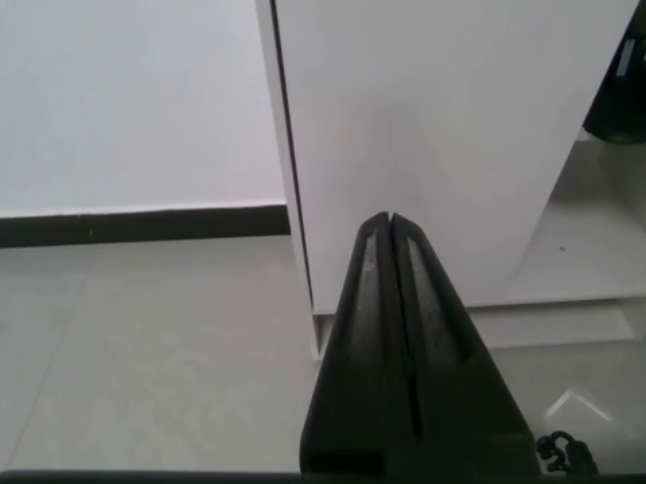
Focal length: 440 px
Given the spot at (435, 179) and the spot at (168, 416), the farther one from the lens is the spot at (168, 416).
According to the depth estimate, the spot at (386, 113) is 32.7 cm from the camera.
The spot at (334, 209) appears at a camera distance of 39.6 cm.
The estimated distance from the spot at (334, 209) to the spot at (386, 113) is 10.3 cm.
